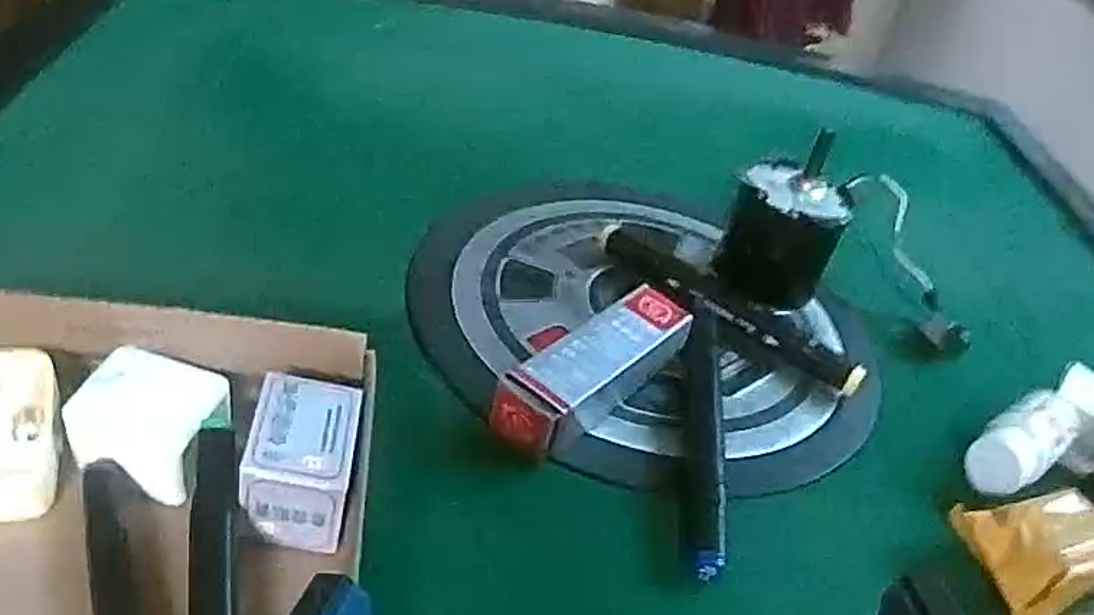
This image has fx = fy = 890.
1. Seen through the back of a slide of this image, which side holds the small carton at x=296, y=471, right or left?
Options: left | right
right
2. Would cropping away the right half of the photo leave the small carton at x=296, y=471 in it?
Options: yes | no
yes
